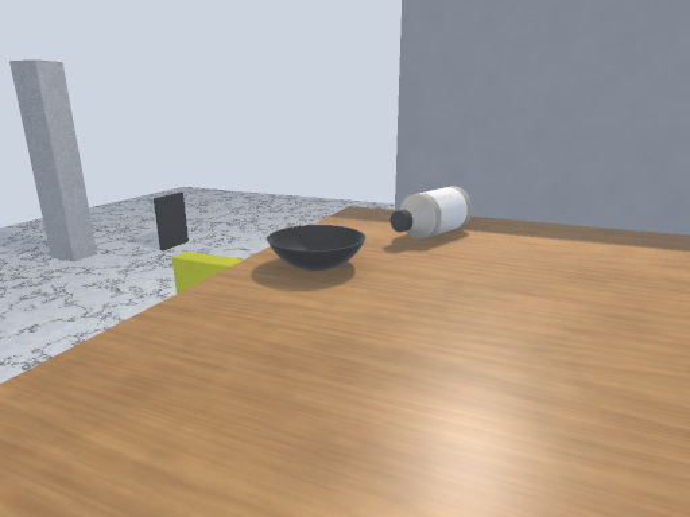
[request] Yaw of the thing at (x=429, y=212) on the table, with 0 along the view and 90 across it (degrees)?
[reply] 46
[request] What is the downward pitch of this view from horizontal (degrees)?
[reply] 18
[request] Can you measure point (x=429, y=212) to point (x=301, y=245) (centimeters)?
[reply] 18.6
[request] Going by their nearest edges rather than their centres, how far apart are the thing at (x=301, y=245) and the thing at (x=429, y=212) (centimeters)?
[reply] 7.6
